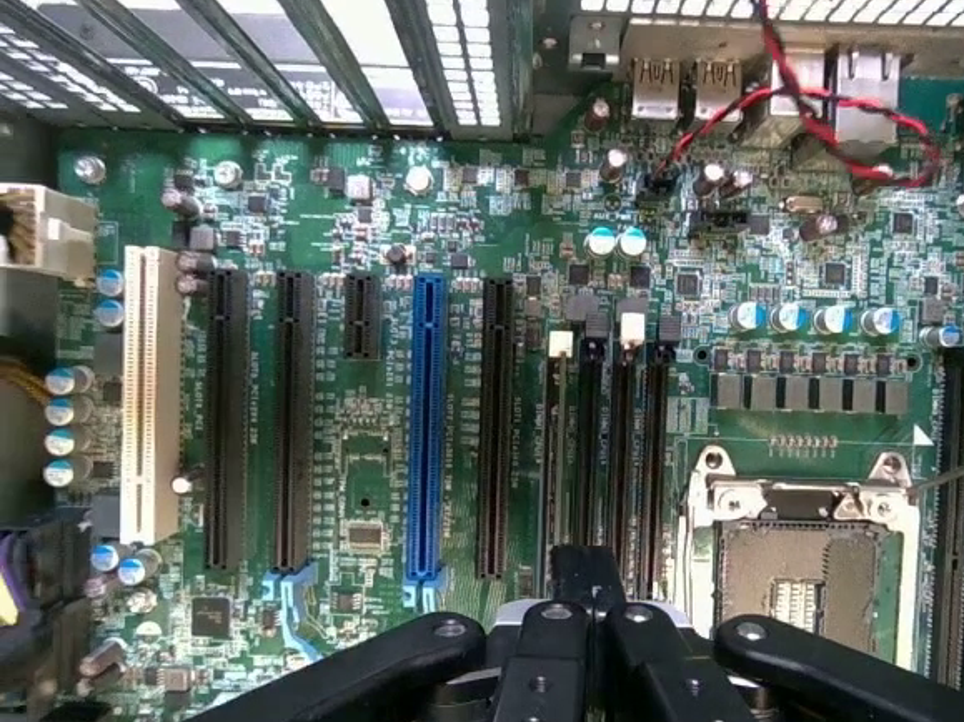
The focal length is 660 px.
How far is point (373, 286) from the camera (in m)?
0.19
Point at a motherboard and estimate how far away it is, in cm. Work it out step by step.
Location: (397, 368)
Edge pixels: (56, 439), (942, 369)
Size in the image = sqrt((942 - 56)^2 + (439 - 369)^2) = 889 px
Real size ≈ 27.1 cm
Distance = focal length * real size / size in the image = 660 * 27.1 / 889 = 20.1 cm
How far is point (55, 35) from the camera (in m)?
0.14
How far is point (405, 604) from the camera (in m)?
0.20
